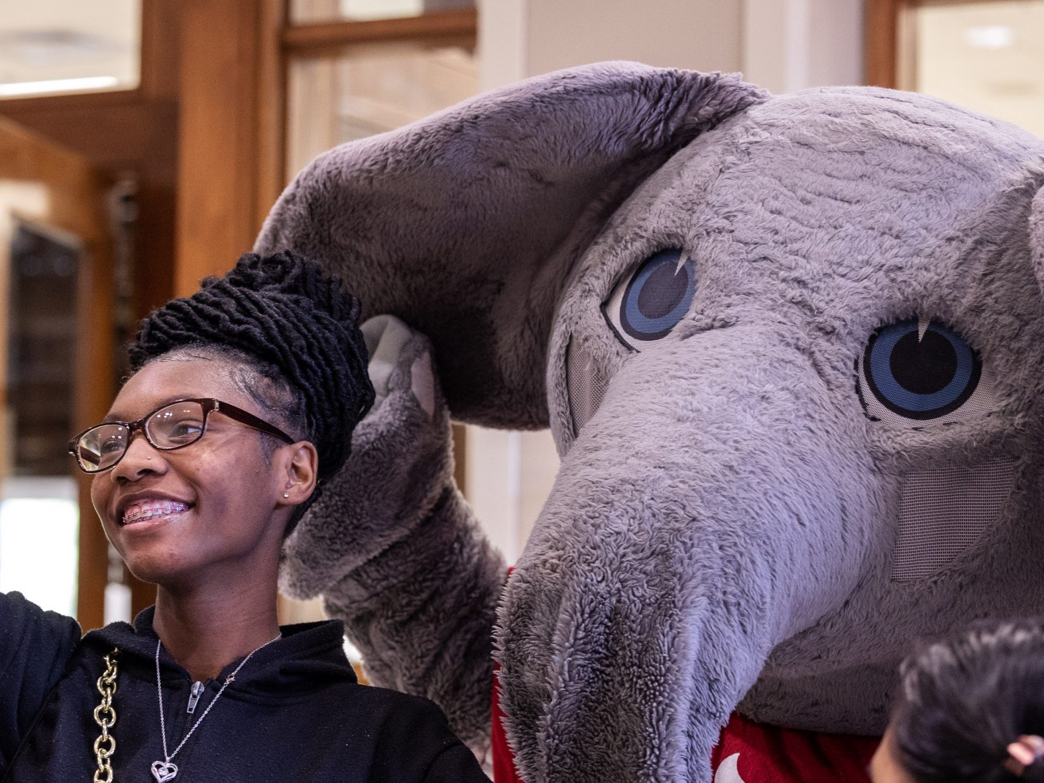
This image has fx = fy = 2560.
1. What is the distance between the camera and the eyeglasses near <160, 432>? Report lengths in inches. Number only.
82.0
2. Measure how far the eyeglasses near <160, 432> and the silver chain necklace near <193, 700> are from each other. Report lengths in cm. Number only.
21.9
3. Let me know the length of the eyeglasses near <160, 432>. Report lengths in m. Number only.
0.176
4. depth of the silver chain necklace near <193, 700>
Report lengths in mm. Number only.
2071
